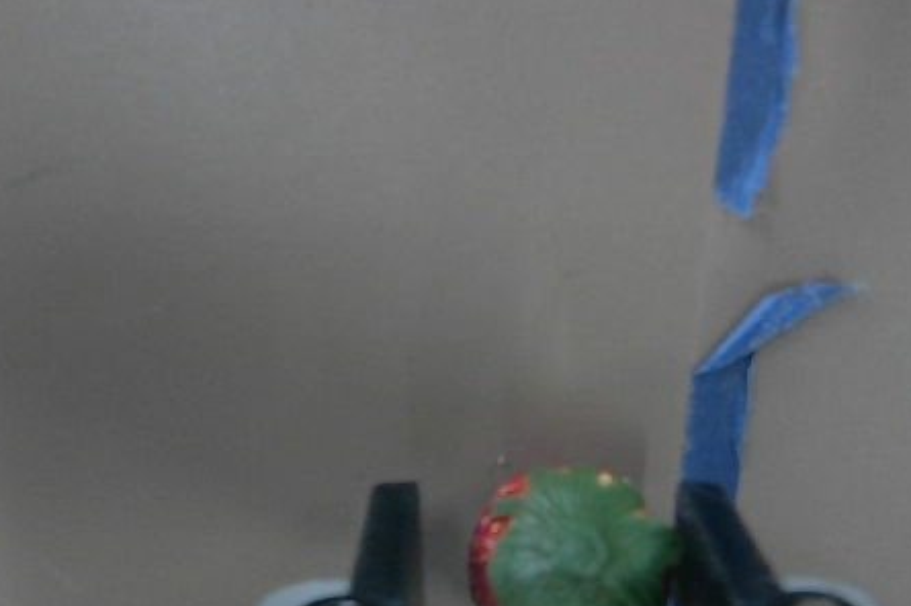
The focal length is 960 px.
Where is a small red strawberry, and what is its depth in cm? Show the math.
Pixel: (572, 564)
Edge pixels: (469, 567), (672, 567)
Apparent span = 672 - 469 = 203 px
Actual span ≈ 3.0 cm
Depth = focal length * actual span / apparent span = 960 * 3.0 / 203 = 14.2 cm
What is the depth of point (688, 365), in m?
0.15
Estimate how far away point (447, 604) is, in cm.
16.7
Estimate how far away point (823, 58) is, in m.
0.14
